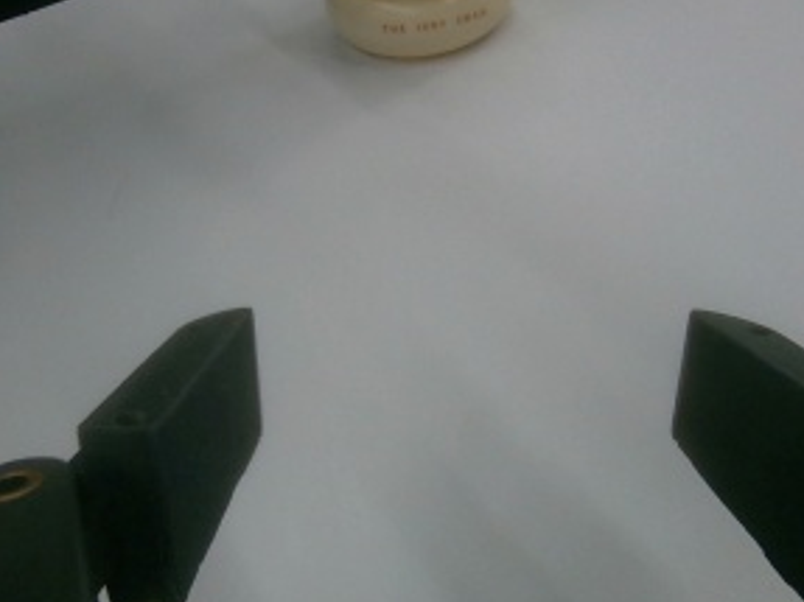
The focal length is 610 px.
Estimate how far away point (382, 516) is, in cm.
17.2
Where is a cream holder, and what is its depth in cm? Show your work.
Pixel: (410, 12)
Edges: (331, 12), (505, 12)
Apparent span = 505 - 331 = 174 px
Real span ≈ 9.1 cm
Depth = focal length · real span / apparent span = 610 · 9.1 / 174 = 31.9 cm
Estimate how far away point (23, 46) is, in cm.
38.1
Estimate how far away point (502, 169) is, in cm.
25.9
